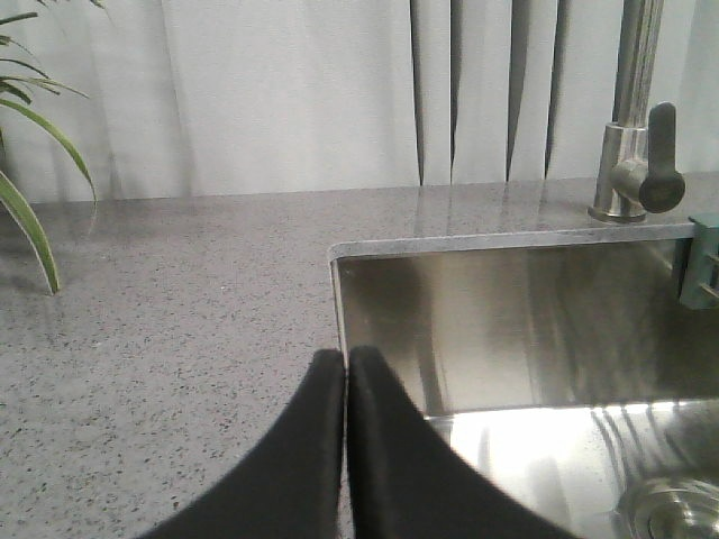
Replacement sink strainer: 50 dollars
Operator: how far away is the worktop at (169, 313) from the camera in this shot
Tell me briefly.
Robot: Its depth is about 39.5 centimetres.
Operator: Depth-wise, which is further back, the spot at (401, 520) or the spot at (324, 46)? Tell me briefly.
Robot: The spot at (324, 46), by depth.
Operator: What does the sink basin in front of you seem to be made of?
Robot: Stainless steel
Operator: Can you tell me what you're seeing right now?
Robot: I see a speckled grey counter with a metal sink and a tap on the right, long green leaves on the left, and a pleated white surface behind.
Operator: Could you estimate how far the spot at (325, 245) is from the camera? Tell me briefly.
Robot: Looks like 51.1 centimetres.
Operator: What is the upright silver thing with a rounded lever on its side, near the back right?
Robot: A tap
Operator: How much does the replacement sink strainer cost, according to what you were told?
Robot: The replacement sink strainer costs 50 dollars.
